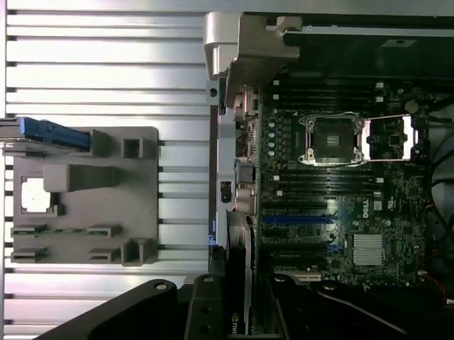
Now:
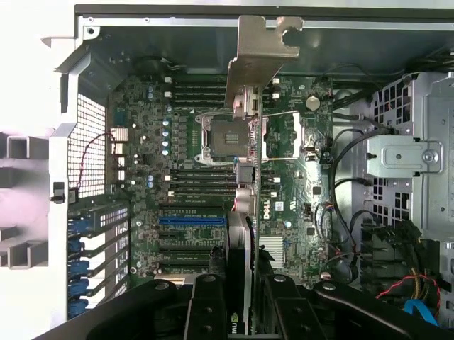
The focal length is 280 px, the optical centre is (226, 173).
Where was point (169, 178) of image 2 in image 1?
[278, 178]
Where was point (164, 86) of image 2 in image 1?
[272, 89]
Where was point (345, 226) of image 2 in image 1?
[445, 224]
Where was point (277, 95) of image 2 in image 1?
[381, 99]
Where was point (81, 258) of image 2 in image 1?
hidden
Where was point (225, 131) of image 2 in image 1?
[327, 133]
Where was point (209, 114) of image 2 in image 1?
[312, 116]
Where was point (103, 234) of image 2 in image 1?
hidden
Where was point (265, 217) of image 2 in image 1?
[364, 215]
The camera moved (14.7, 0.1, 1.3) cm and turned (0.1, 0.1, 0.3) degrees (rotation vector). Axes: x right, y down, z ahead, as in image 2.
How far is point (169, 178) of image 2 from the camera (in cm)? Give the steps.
Match in image 1: (278, 178)
Lens distortion: small
Corrected for the turn = (278, 178) rotated by (-0.1, -0.1, -0.3) degrees = (278, 178)
Shift in x = 278 - 169 = 109 px
Pixels from centre = 278 - 226 = 52 px
Depth = (focal length × move right - pixels from centre × move ahead) / shift = (280 × 14.7 - 52 × 1.3) / 109 = (4116 - 67.6) / 109 = 4048.4 / 109 = 37.1 cm
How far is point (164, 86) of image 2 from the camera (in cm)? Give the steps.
Match in image 1: (272, 89)
Lens distortion: small
Corrected for the turn = (272, 89) rotated by (-0.1, -0.1, -0.3) degrees = (271, 89)
Shift in x = 271 - 164 = 107 px
Pixels from centre = 271 - 226 = 45 px
Depth = (focal length × move right - pixels from centre × move ahead) / shift = (280 × 14.7 - 45 × 1.3) / 107 = (4116 - 58.5) / 107 = 4057.5 / 107 = 37.9 cm
